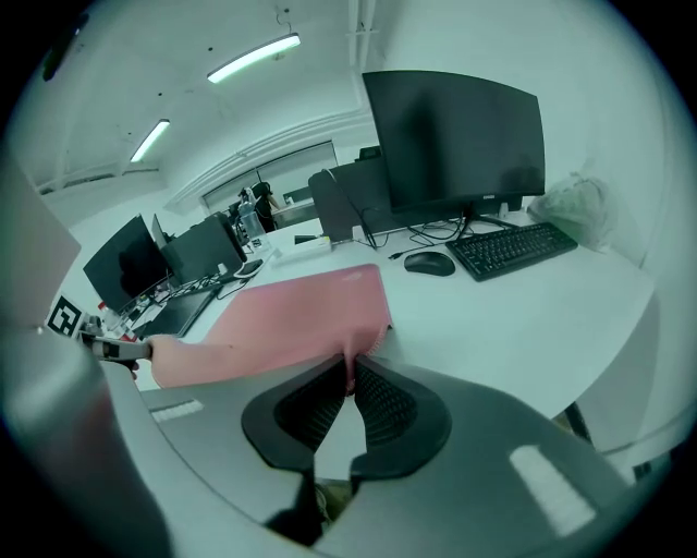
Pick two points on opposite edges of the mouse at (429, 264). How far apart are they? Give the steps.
Real size ≈ 10.7 cm
Endpoints: (404, 264), (454, 264)
Apparent size = 454 - 404 = 50 px
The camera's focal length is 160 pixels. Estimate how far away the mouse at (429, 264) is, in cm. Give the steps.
Distance from the camera = focal length * real size / apparent size = 160 * 10.7 / 50 = 34.2 cm
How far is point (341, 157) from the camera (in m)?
2.94
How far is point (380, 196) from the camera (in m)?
0.47
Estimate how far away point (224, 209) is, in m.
3.52
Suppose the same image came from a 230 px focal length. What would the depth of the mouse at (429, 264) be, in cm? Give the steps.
Distance from the camera = focal length * real size / apparent size = 230 * 10.7 / 50 = 49.2 cm
